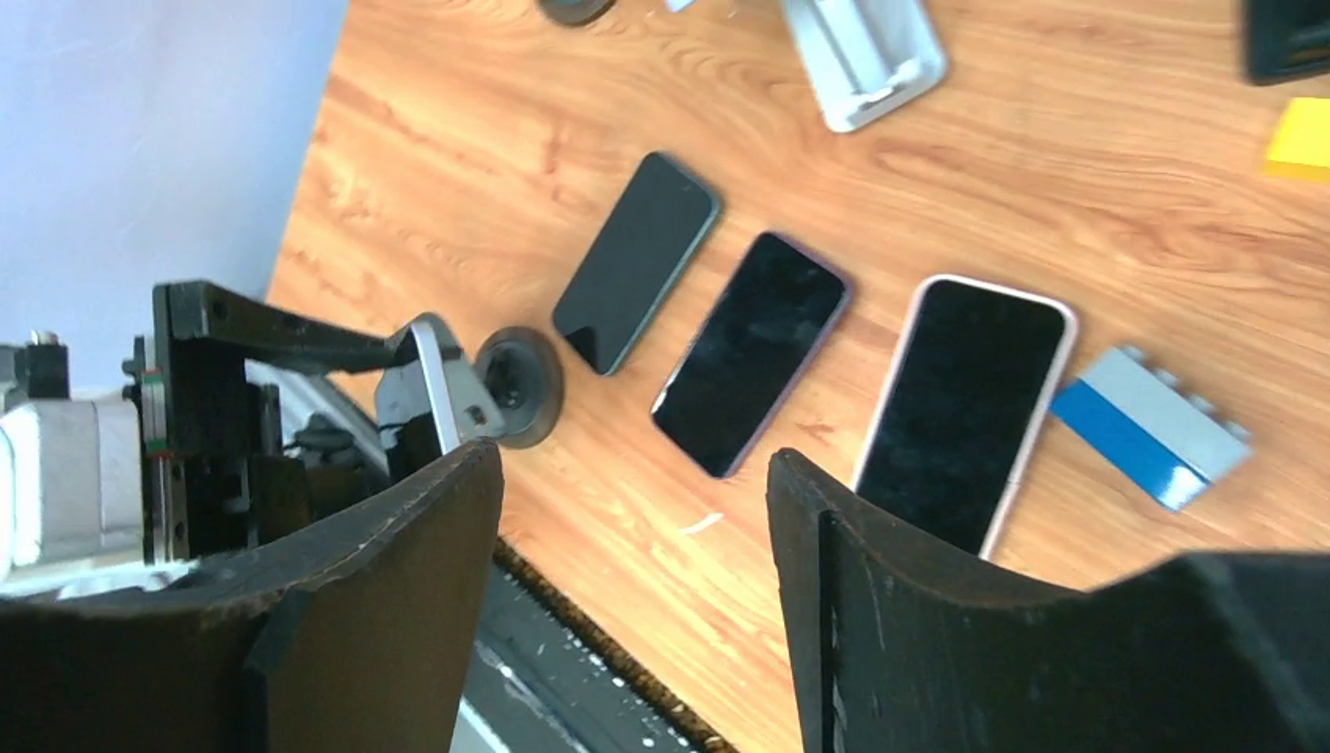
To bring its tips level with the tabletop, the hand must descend 0.259 m.
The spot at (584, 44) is 0.000 m above the tabletop.
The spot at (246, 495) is 0.246 m above the tabletop.
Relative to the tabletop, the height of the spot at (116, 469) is 0.308 m.
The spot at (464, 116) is 0.000 m above the tabletop.
